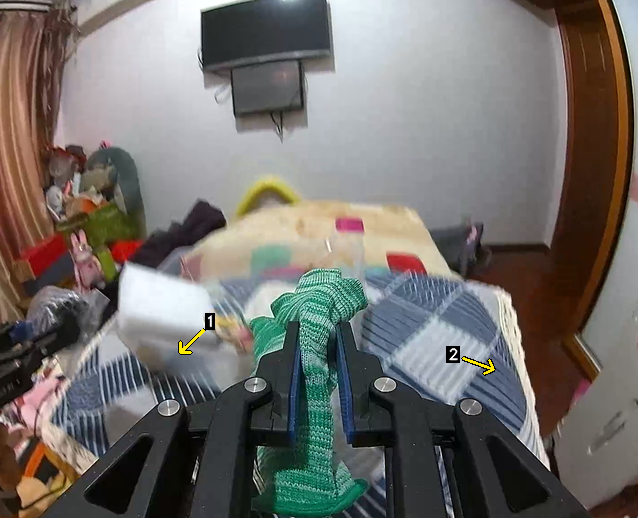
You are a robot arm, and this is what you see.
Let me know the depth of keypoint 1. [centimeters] 21.2 cm
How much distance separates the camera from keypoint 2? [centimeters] 21.2 cm
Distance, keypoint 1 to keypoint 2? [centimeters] 28.6 cm
